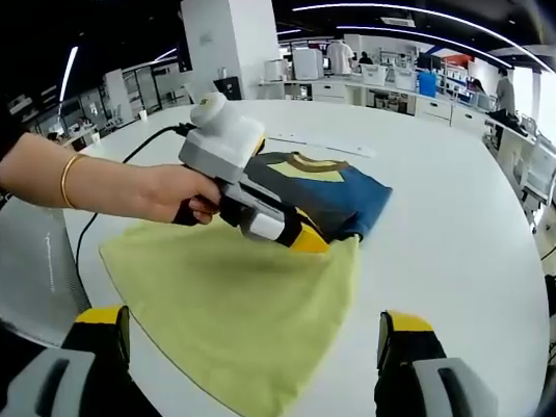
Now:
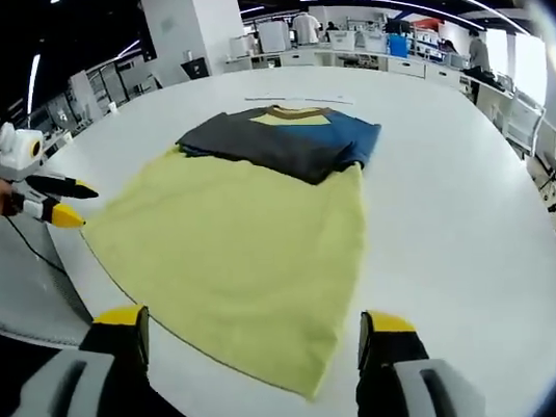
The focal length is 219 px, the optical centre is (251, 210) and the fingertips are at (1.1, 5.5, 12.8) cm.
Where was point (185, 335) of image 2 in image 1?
[177, 361]
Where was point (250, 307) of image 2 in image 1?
[234, 352]
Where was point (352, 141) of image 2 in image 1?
[358, 212]
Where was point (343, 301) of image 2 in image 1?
[311, 364]
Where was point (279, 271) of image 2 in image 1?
[264, 328]
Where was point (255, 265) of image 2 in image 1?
[245, 318]
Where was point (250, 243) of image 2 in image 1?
[246, 297]
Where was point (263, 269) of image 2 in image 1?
[251, 323]
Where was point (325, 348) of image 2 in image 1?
[286, 397]
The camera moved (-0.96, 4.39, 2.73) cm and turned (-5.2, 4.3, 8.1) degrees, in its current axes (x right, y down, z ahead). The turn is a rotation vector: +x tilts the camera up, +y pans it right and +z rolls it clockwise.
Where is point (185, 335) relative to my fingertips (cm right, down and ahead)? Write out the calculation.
In image 1: (177, 361)
Lens distortion: too large to triangulate
Depth ≈ 14.0 cm
Right of the camera ≈ -5.0 cm
Down from the camera ≈ 9.4 cm
From the fingertips = (right, down, depth) - fingertips = (-5.0, 9.4, 14.0) - (1.1, 5.5, 12.8) = (-6.1, 3.9, 1.2) cm
Between the fingers? no
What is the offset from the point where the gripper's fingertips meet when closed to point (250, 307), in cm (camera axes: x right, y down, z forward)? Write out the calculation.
In image 1: (234, 352)
Lens distortion: too large to triangulate
Depth ≈ 14.9 cm
Right of the camera ≈ 0.0 cm
Down from the camera ≈ 7.1 cm
From the fingertips = (right, down, depth) - fingertips = (0.0, 7.1, 14.9) - (1.1, 5.5, 12.8) = (-1.1, 1.6, 2.1) cm
Between the fingers? no
